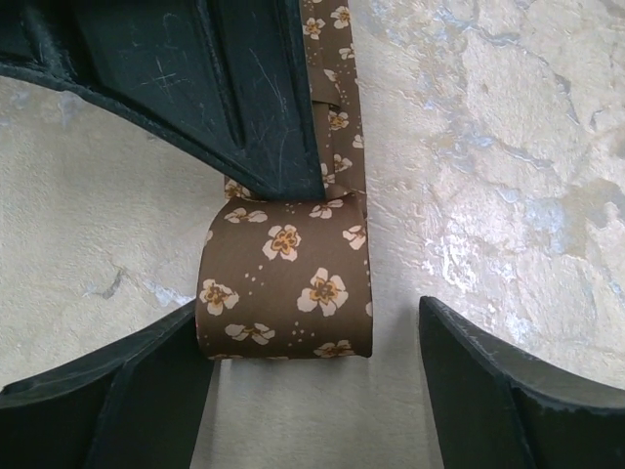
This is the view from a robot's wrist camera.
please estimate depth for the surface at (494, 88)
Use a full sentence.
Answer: From the lens, the surface at (494, 88) is about 18cm away.
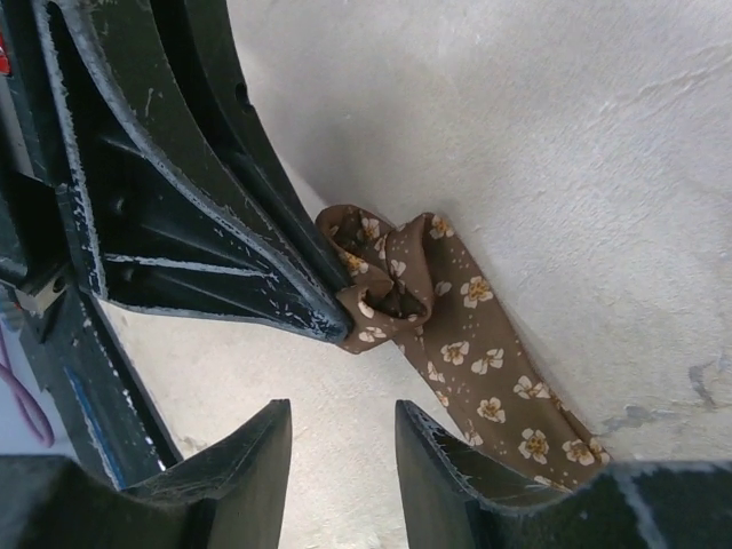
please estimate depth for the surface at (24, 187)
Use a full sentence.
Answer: From the lens, the surface at (24, 187) is about 13cm away.
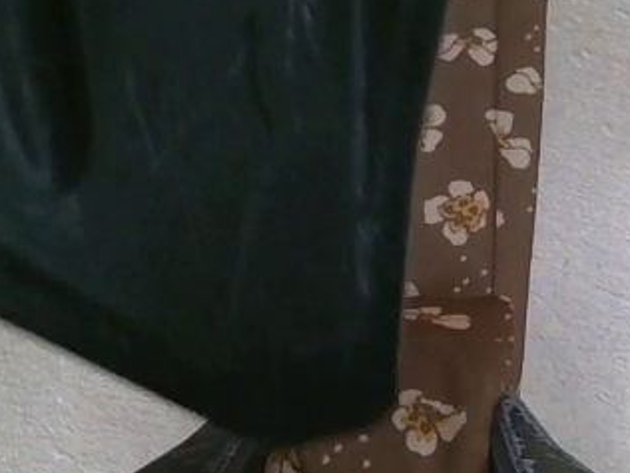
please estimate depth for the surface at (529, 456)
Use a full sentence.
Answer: From the lens, the surface at (529, 456) is about 10cm away.
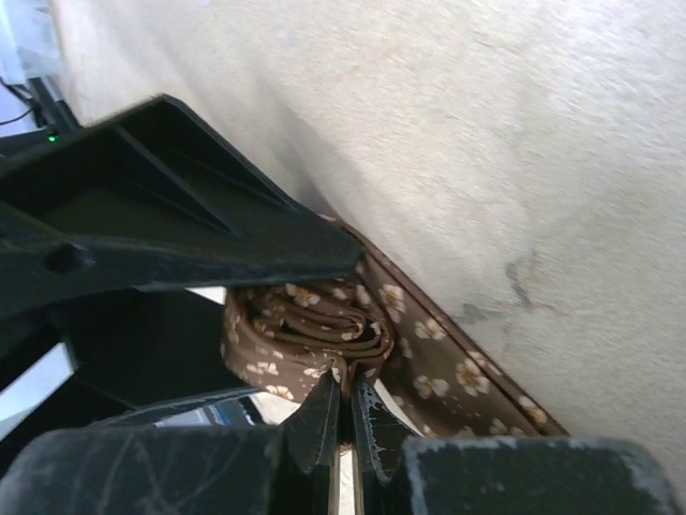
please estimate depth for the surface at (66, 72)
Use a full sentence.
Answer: From the lens, the surface at (66, 72) is about 41cm away.
